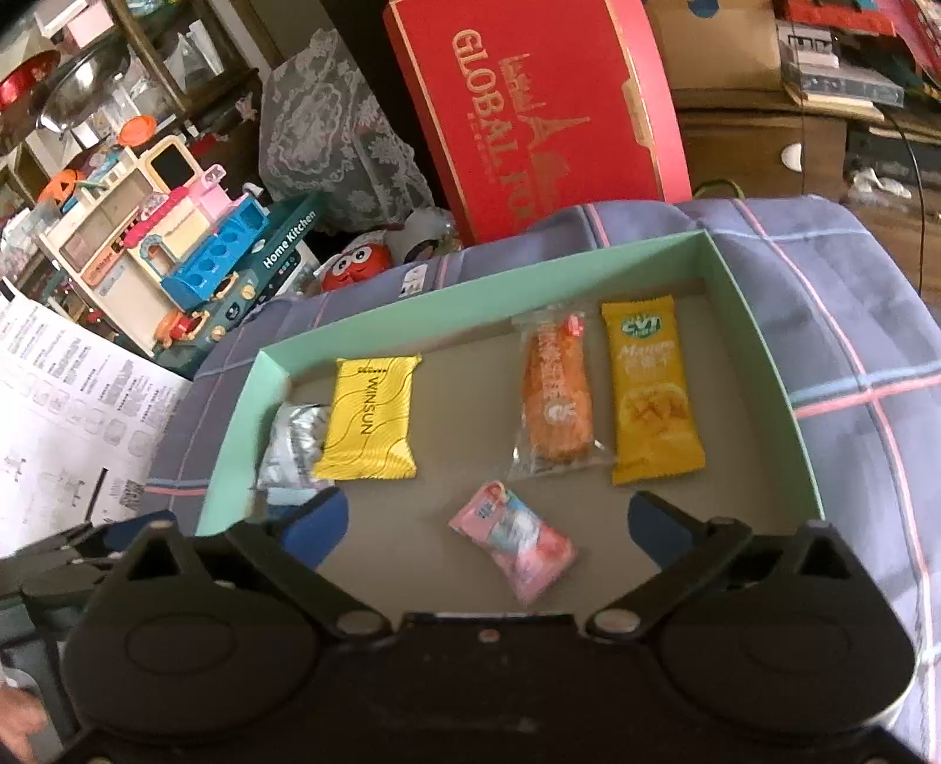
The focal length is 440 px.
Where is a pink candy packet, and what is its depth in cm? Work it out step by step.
Pixel: (514, 540)
Opposite edges: (493, 559), (537, 515)
Apparent size = sqrt((537 - 493)**2 + (559 - 515)**2) = 62 px
True size ~ 3.4 cm
Depth = focal length * true size / apparent size = 440 * 3.4 / 62 = 24.1 cm
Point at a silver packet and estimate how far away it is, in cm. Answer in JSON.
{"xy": [293, 446], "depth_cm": 30.3}
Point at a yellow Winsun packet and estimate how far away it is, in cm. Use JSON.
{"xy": [370, 425], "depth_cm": 29.4}
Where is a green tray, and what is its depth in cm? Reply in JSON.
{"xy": [764, 352], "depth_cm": 18.7}
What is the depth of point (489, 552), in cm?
23.1
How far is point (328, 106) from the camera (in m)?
0.815
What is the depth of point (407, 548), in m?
0.256
